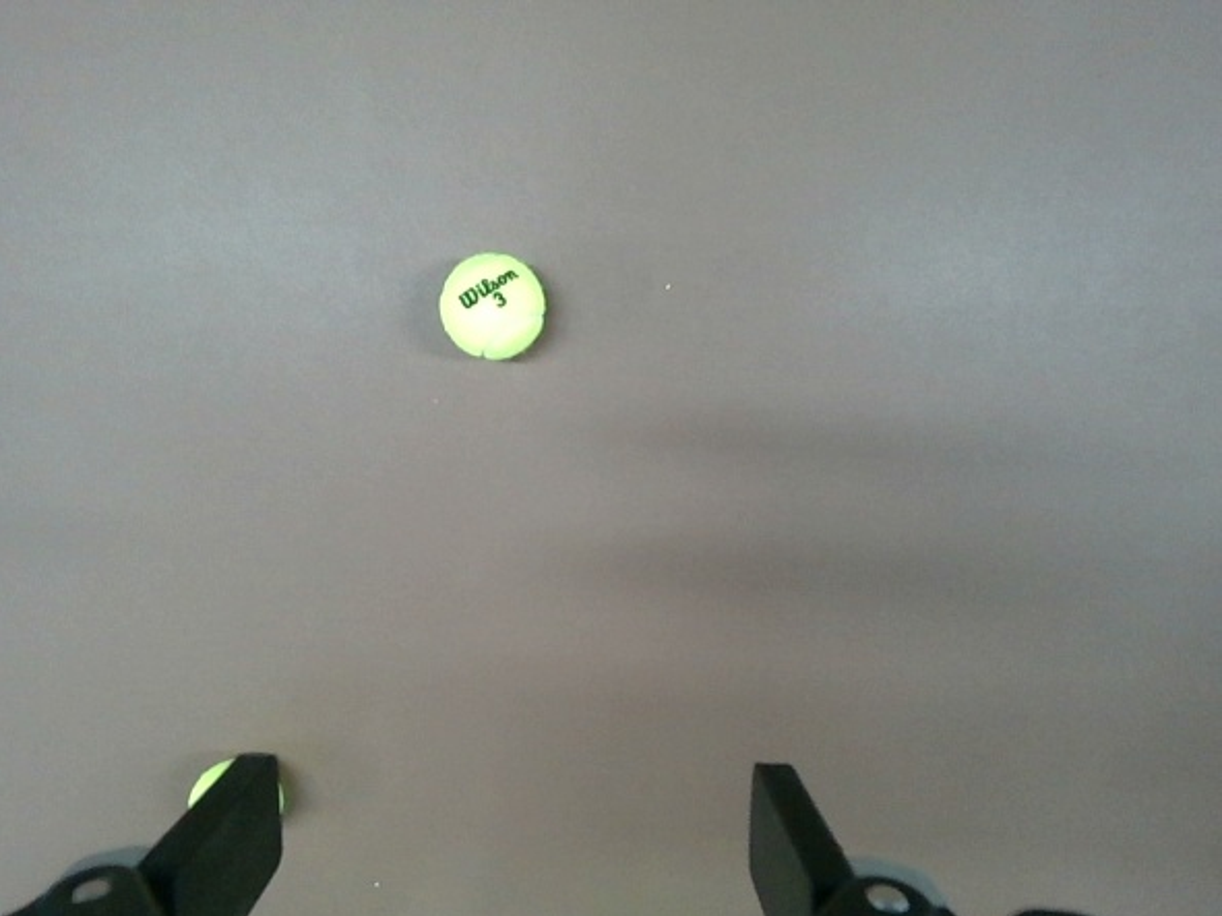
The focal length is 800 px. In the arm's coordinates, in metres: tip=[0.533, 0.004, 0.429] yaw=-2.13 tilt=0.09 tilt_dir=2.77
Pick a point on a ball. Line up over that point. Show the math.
Ball: at (493, 300)
Going straight down, the gripper lands at: (542, 485)
Error right in the picture ≈ -0.027 m
Error up in the picture ≈ 0.128 m
Picture right, in the arm's axes = (cos(yaw), sin(yaw)) = (cos(-2.13), sin(-2.13)) = (-0.531, -0.848)
Picture up, in the arm's axes = (-sin(yaw), cos(yaw)) = (0.848, -0.531)
Move = error right × picture right + error up × picture up = -0.027 × (-0.531, -0.848) + 0.128 × (0.848, -0.531) = (0.123, -0.045) m
New position = tip + move = (0.533, 0.004) + (0.123, -0.045) = (0.656, -0.041) m
Length of the move = √(0.123² + (-0.045)²) = 0.131 m
Lined up before moving (within 0.02 m)? 0.131 ≥ 0.02, so no
